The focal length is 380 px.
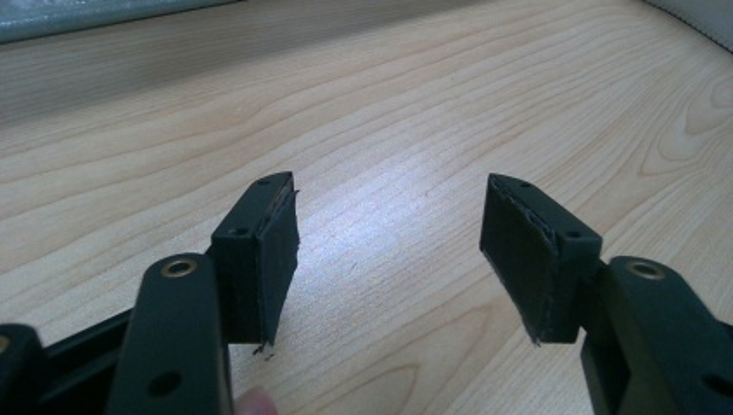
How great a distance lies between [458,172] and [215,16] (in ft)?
0.48

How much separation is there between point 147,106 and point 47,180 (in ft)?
0.15

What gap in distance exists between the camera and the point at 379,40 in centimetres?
21.6

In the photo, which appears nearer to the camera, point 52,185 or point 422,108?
point 52,185

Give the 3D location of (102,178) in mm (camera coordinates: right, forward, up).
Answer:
(-97, 137, 11)

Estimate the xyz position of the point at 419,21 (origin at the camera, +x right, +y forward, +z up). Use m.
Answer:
(0.033, 0.236, 0.117)

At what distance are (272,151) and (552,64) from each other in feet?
0.66

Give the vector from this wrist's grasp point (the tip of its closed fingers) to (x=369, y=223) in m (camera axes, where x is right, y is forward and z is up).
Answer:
(-0.004, 0.047, -0.011)

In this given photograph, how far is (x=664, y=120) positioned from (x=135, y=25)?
0.32 metres

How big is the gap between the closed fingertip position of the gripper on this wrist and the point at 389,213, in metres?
0.05

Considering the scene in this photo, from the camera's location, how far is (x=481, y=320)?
14.6cm

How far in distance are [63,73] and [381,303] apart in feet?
0.53

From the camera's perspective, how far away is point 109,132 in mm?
146

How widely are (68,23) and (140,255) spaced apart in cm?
11.6

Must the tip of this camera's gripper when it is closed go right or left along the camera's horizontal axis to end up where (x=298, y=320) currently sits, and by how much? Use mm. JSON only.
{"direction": "left", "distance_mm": 28}

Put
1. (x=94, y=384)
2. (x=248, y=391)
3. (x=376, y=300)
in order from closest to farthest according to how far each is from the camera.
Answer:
(x=94, y=384)
(x=248, y=391)
(x=376, y=300)

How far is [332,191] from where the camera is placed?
159 millimetres

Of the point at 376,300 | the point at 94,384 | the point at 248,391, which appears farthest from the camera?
the point at 376,300

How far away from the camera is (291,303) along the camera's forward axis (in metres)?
0.13

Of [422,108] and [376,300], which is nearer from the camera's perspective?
[376,300]

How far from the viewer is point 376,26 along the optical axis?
0.22m

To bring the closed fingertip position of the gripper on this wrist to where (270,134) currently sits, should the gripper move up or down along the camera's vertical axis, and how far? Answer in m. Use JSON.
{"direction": "up", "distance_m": 0.028}

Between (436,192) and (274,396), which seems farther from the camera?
(436,192)

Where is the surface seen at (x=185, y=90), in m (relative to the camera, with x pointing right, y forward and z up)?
(-0.080, 0.165, 0.052)

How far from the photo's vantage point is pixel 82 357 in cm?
6.6

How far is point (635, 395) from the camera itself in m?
0.06

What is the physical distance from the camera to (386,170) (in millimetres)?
171
